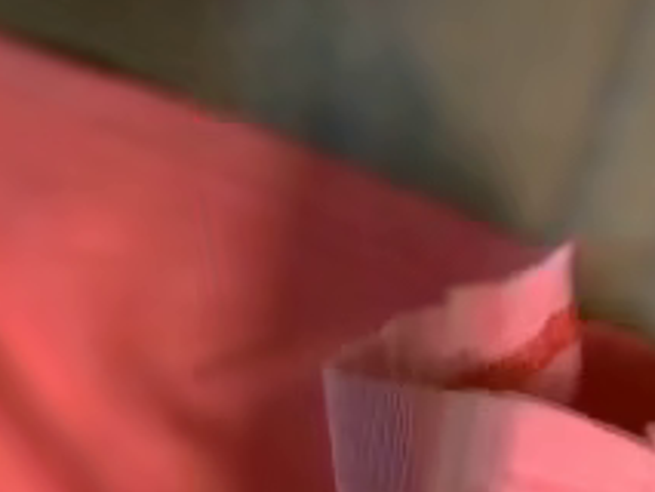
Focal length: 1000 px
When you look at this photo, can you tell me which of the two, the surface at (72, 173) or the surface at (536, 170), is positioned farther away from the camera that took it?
The surface at (72, 173).
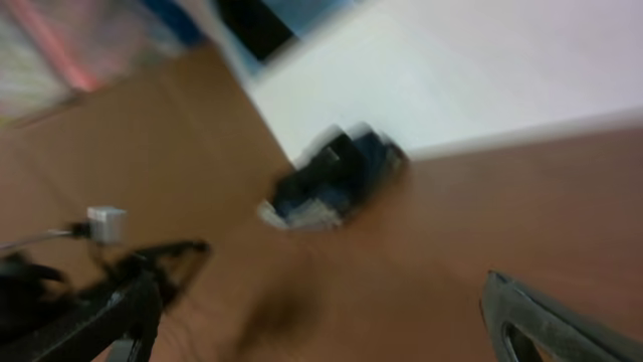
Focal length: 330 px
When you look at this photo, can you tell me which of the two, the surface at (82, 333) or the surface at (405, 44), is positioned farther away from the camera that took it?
The surface at (405, 44).
